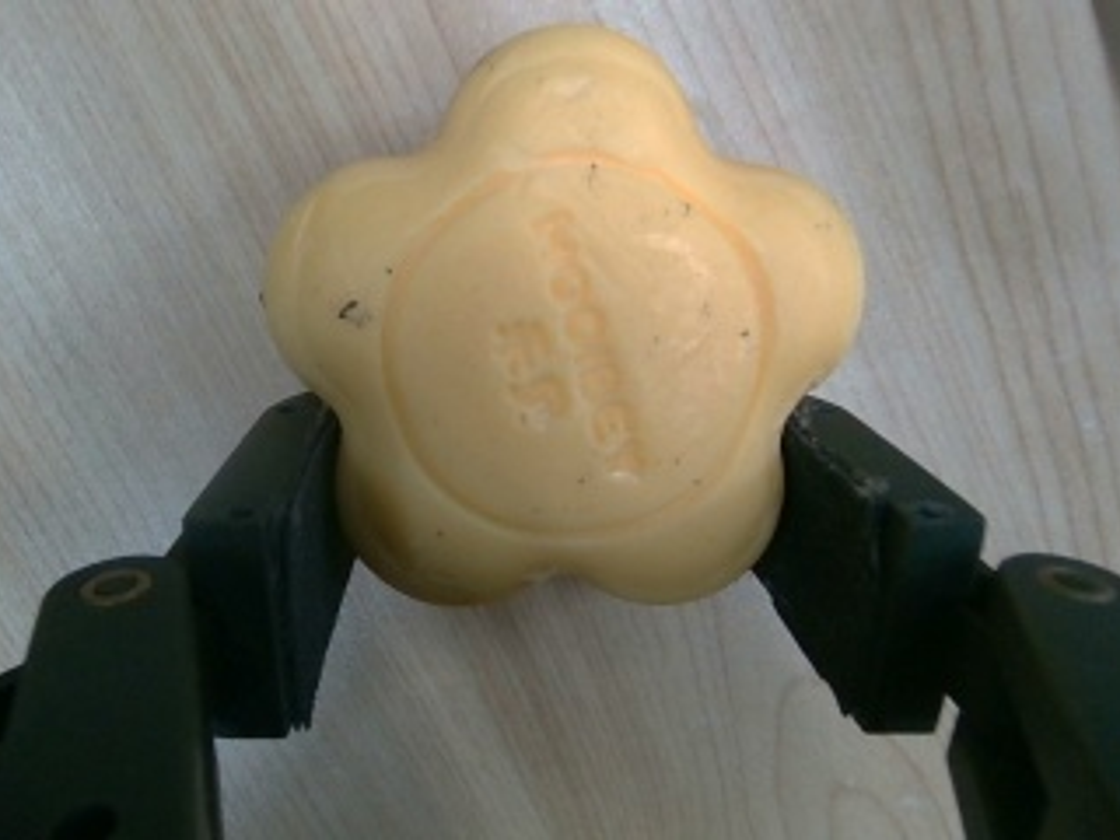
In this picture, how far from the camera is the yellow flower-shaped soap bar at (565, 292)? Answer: Its depth is about 2.6 inches.
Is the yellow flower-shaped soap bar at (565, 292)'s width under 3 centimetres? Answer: nope
